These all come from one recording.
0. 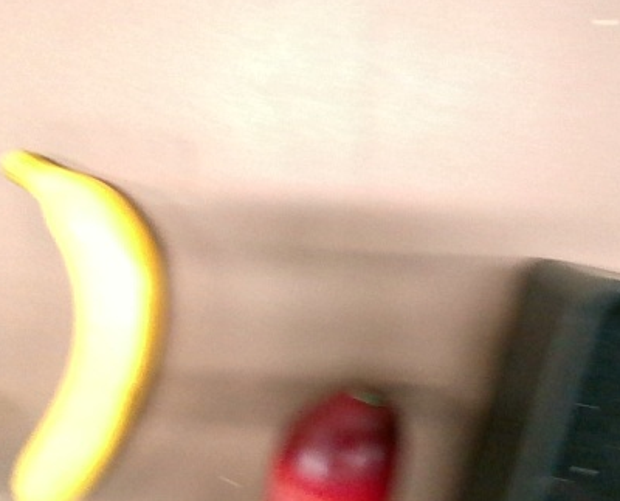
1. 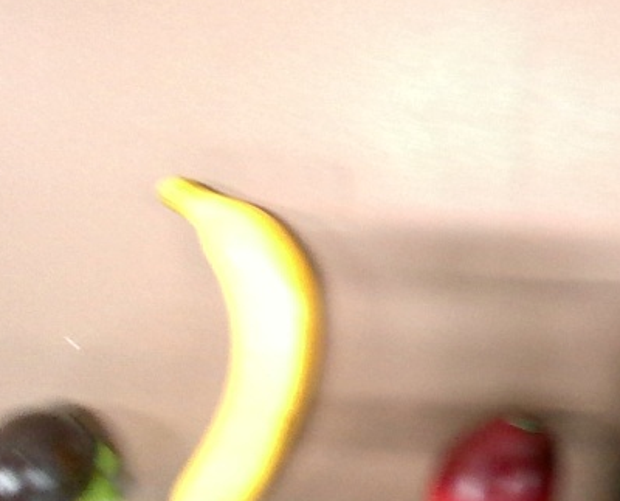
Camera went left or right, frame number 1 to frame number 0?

Right

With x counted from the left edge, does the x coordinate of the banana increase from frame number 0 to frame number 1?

Yes

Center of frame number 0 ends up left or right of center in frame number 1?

Right

